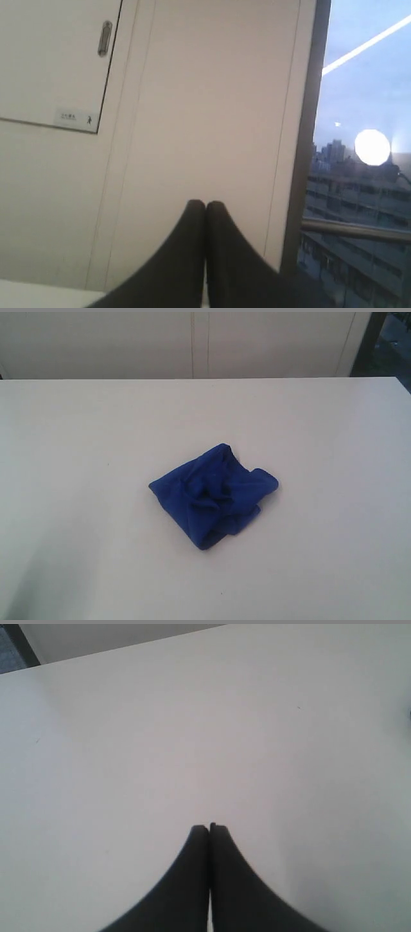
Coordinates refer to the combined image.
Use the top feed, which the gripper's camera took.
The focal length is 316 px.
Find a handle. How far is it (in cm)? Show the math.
Location: (104, 38)
Endpoints: (101, 56), (108, 21)
Size in pixels = √((108 − 101)² + (56 − 21)²) = 36 px
Physical size ≈ 13.9 cm
Distance = focal length × physical size ÷ size in pixels = 316 × 13.9 ÷ 36 = 122.0 cm
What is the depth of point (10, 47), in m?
1.15
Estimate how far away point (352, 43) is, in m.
1.29
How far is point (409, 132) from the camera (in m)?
1.27
